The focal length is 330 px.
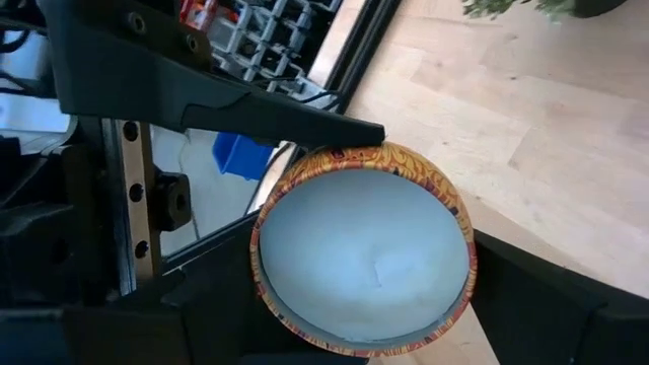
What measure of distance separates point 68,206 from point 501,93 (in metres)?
0.41

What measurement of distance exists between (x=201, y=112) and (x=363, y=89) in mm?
511

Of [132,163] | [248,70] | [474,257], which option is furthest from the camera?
[248,70]

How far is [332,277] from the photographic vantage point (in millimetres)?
103

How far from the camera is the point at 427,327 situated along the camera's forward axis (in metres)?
0.10

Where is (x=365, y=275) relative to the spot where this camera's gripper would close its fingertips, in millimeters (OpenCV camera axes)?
(2, 10, -7)

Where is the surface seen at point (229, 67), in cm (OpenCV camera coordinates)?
(-59.7, -71.8, 200.9)

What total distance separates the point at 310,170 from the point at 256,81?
2155mm

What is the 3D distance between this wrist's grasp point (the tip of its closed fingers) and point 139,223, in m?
0.08

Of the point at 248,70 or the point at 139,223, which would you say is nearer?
the point at 139,223

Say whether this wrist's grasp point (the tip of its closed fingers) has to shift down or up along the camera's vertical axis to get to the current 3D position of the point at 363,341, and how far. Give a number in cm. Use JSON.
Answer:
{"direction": "down", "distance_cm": 3.2}

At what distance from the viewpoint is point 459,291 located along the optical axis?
9.7cm

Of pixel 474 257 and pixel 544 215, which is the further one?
pixel 544 215

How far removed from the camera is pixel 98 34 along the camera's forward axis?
8.3 cm

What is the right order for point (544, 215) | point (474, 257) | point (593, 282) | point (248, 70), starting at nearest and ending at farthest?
point (593, 282) < point (474, 257) < point (544, 215) < point (248, 70)

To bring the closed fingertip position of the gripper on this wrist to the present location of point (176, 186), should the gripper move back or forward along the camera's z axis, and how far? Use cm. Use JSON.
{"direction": "forward", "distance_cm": 1.9}

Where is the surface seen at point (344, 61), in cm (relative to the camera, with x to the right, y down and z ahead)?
(3.3, -22.8, 60.9)

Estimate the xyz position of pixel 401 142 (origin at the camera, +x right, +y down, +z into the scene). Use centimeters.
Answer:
(10.9, -6.0, 47.6)

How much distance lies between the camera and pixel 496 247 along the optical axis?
0.281ft

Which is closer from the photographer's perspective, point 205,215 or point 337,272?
point 337,272

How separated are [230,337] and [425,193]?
0.06 meters

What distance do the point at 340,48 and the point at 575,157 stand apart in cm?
47.2

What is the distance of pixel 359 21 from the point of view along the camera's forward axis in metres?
0.60

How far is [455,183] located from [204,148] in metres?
3.89

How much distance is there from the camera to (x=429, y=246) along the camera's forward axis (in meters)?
0.10

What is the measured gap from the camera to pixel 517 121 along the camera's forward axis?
0.35 m

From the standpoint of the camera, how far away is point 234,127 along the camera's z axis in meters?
0.10
